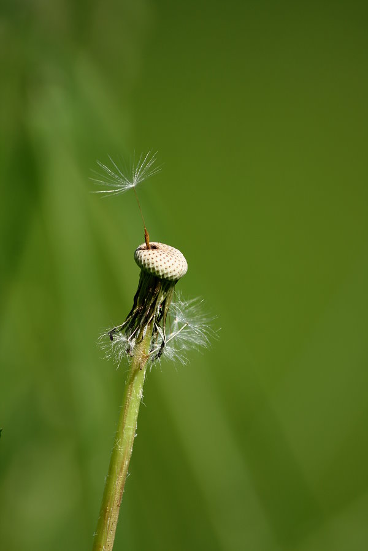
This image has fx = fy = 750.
range the cluster of white fluff at (176, 337) to the single dandelion seed at (127, 179): 3.0 centimetres.
range the white dotted receptacle at (161, 261) to the surface at (26, 43): 8.2 centimetres.
range the surface at (19, 48) to the surface at (59, 408): 7.6 centimetres.
